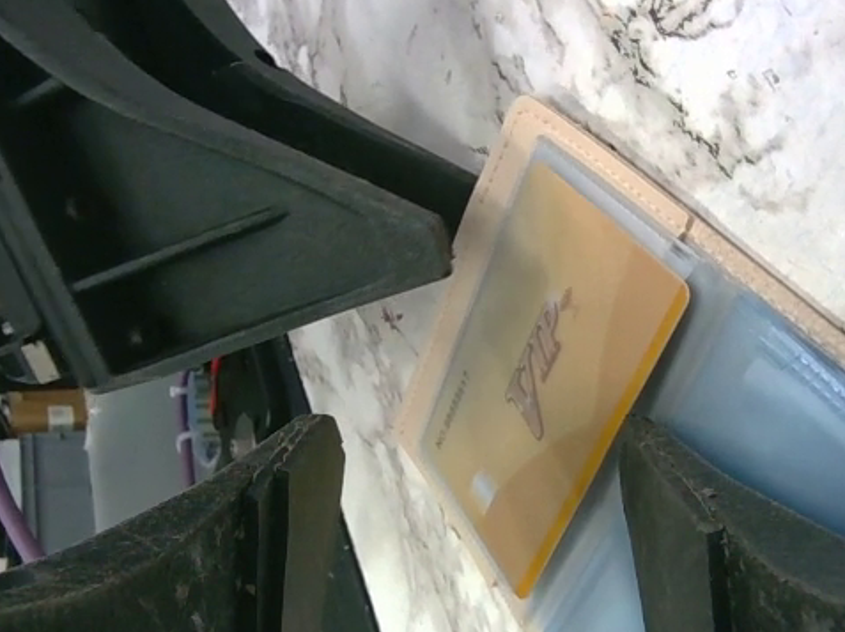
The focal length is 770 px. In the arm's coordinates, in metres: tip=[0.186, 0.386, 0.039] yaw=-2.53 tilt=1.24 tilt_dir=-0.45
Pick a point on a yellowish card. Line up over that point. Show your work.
Yellowish card: at (576, 307)
Going straight down, the gripper lands at: (577, 428)
Gap right in the image ≈ 0.003 m
Gap up in the image ≈ 0.026 m
Image right, in the arm's axes = (cos(yaw), sin(yaw)) = (cos(-2.53), sin(-2.53)) = (-0.819, -0.574)
Image up, in the arm's axes = (-sin(yaw), cos(yaw)) = (0.574, -0.819)
Move = gap right × image right + gap up × image up = 0.003 × (-0.819, -0.574) + 0.026 × (0.574, -0.819) = (0.012, -0.023) m
Target = tip + move = (0.186, 0.386) + (0.012, -0.023) = (0.198, 0.363) m
Length of the move = √(0.012² + (-0.023)²) = 0.026 m
Lined up to begin with (within 0.02 m)? 0.026 ≥ 0.02, so no
